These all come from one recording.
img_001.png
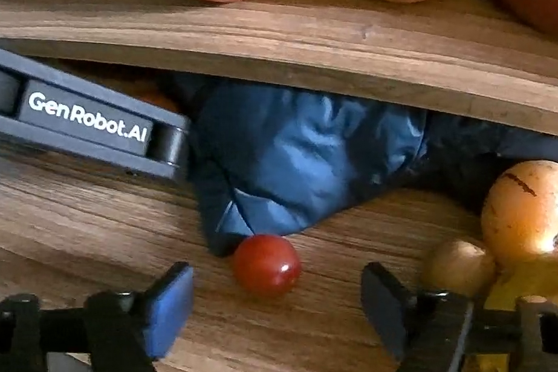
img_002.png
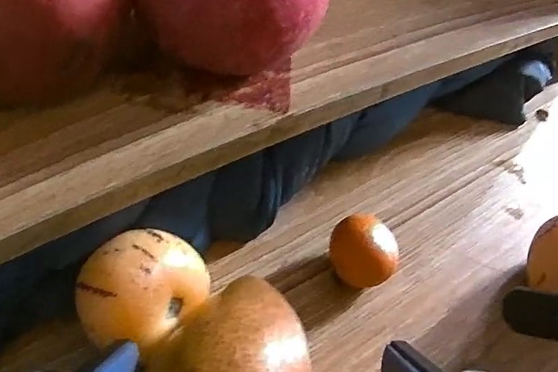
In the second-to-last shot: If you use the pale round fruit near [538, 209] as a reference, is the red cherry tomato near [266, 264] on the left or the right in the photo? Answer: left
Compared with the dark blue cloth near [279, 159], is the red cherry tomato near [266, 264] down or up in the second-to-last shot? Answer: down
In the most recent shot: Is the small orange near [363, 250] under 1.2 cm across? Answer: no
